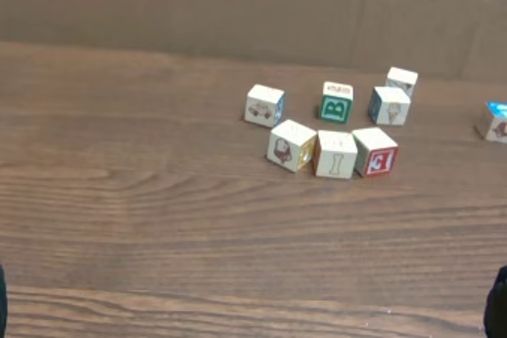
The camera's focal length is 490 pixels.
* **the pale cube @ [290, 150] width:** 3.8 cm
